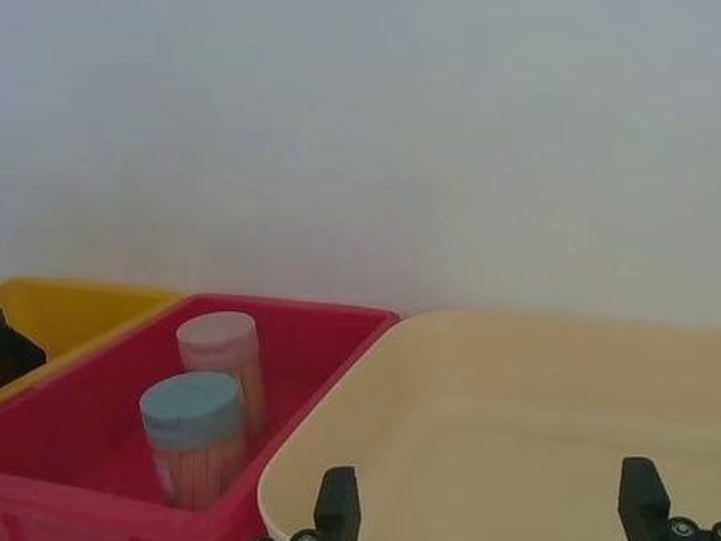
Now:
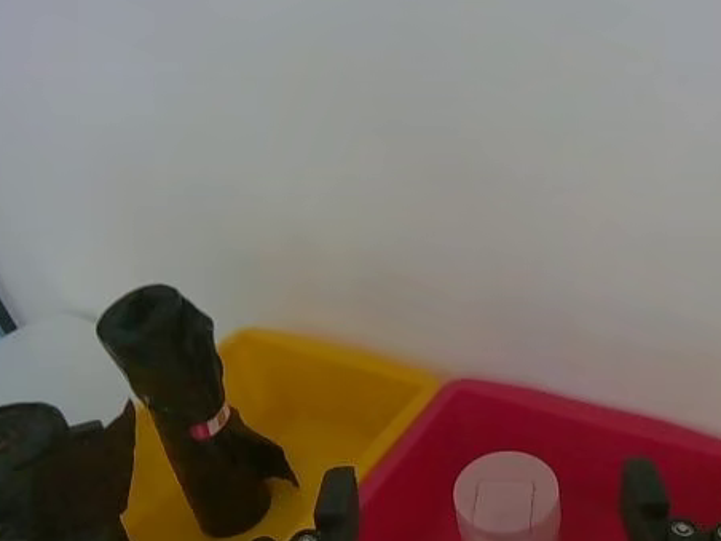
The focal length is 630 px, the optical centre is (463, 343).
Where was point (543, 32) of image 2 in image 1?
[240, 32]
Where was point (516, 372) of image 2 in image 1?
[244, 289]
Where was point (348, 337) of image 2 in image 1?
[111, 281]
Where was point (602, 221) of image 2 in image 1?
[289, 158]
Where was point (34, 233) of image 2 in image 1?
out of view
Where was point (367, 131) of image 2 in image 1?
[125, 103]
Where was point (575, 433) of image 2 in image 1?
[283, 320]
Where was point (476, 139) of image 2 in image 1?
[203, 105]
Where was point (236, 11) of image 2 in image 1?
[19, 10]
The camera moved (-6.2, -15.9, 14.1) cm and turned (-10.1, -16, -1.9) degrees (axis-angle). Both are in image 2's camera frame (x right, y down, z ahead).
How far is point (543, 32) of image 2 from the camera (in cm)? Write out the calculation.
Same point in image 1: (240, 32)
Lens distortion: small
Corrected for the turn = (240, 32) rotated by (10.1, 16, 1.9) degrees = (424, -102)
Parallax in y = -102 - 32 = -134 px
Pixels from centre = -102 - 343 = -445 px
Depth = (focal length * move down - pixels from centre * move ahead) / parallax = (630 * (-15.9) - (-445) * 14.1) / (-134) = (-10017 - (-6274.5)) / (-134) = -3742.5 / (-134) = 27.9 cm
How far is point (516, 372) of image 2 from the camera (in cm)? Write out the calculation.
Same point in image 1: (244, 289)
Lens distortion: small
Corrected for the turn = (244, 289) rotated by (10.1, 16, 1.9) degrees = (428, 175)
Parallax in y = 175 - 372 = -197 px
Pixels from centre = 175 - 343 = -168 px
Depth = (focal length * move down - pixels from centre * move ahead) / parallax = (630 * (-15.9) - (-168) * 14.1) / (-197) = (-10017 - (-2368.8)) / (-197) = -7648.2 / (-197) = 38.8 cm
